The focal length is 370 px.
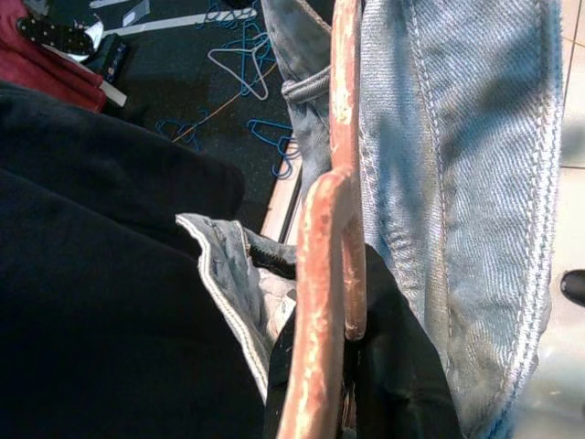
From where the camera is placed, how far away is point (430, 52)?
11.2 centimetres

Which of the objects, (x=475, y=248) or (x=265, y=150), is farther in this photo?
(x=265, y=150)

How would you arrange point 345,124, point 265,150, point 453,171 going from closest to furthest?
point 345,124, point 453,171, point 265,150

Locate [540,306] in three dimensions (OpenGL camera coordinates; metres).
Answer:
(0.056, -0.020, -0.084)

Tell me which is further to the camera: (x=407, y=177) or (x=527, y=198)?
(x=407, y=177)

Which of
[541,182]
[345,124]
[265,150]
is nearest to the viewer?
[345,124]

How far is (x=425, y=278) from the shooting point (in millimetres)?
128

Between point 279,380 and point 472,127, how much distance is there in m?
0.086

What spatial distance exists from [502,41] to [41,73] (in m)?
1.223

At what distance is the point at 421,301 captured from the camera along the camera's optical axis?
0.128 meters

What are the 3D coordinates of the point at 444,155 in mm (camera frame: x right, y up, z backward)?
(48, 20, -119)

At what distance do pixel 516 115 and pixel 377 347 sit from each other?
68 millimetres

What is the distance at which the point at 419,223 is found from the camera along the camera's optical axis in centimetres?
13.0

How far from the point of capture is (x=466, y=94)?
10.5 centimetres

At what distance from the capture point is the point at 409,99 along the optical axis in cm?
12.4

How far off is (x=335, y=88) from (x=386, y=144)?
0.243ft

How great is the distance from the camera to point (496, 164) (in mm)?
97

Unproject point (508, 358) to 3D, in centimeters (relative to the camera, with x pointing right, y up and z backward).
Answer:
(5.1, -3.3, -8.8)

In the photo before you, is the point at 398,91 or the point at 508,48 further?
the point at 398,91

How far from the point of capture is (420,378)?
0.061 m

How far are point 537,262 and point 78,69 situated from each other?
4.138ft

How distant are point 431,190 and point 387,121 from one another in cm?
3.0

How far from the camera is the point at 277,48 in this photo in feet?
0.594
